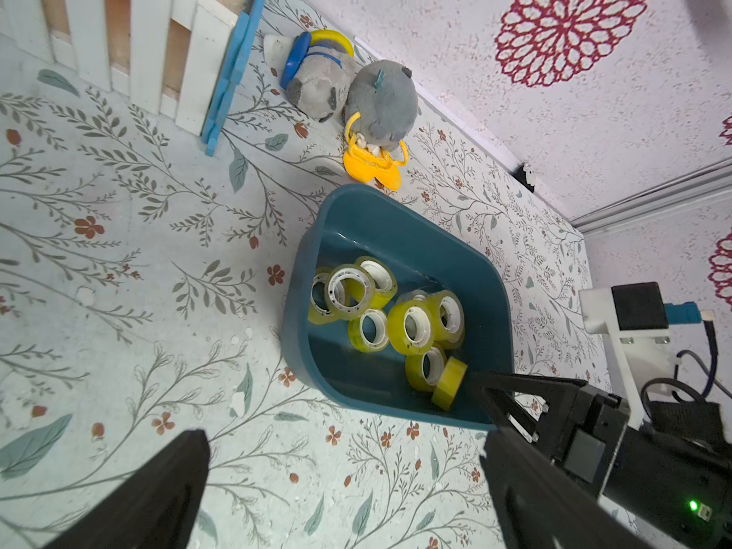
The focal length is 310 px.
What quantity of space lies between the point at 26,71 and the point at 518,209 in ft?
2.157

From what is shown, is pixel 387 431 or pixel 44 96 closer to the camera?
pixel 44 96

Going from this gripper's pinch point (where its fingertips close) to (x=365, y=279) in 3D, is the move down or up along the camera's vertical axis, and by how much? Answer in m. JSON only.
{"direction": "up", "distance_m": 0.045}

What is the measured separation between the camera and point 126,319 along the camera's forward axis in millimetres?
200

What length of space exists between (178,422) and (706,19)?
0.719 metres

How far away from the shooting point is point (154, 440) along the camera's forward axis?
193 millimetres

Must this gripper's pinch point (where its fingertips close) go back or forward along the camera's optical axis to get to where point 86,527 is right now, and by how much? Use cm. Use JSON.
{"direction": "back", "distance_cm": 3.9}

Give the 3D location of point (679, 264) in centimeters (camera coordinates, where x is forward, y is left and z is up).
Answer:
(67.4, -66.1, 2.0)

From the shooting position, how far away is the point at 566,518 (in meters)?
0.067

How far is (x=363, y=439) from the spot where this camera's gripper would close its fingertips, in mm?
209

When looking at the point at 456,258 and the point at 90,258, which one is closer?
the point at 90,258

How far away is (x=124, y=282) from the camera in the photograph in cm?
20.3

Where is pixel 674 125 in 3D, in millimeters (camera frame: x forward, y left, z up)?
(544, -527, 239)

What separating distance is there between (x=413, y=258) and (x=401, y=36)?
323 mm

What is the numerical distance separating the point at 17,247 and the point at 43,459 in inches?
4.55

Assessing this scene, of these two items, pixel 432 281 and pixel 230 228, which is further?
pixel 432 281

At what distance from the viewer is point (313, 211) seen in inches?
12.27

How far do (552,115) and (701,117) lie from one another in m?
0.231

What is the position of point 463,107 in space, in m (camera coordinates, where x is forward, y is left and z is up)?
(0.543, -0.169, 0.275)

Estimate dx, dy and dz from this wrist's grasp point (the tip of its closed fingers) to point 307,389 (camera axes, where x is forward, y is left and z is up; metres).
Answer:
(0.167, 0.047, -0.043)

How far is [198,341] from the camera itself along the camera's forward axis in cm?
22.2

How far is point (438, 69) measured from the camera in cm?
48.8

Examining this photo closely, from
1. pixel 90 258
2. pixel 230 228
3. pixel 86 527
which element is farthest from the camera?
pixel 230 228

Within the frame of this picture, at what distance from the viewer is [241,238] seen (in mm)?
261

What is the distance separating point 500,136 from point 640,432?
51.8 centimetres

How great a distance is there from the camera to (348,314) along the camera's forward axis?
0.865 feet

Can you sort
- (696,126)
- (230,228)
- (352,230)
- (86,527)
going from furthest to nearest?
(696,126) > (352,230) > (230,228) > (86,527)
